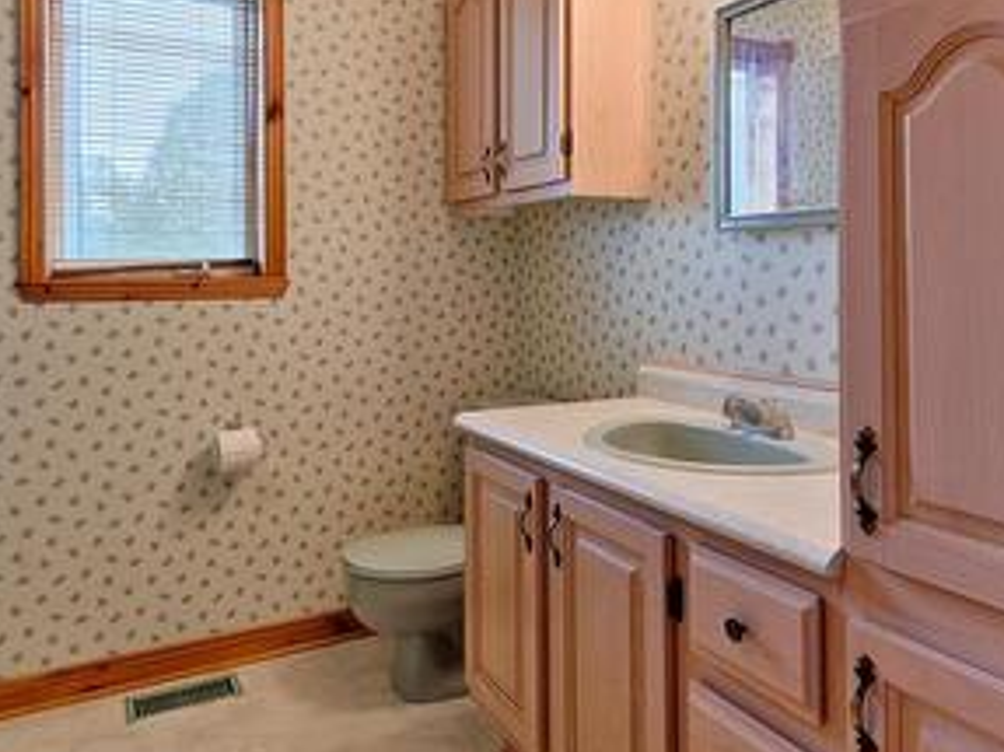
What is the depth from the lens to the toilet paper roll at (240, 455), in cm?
246.3
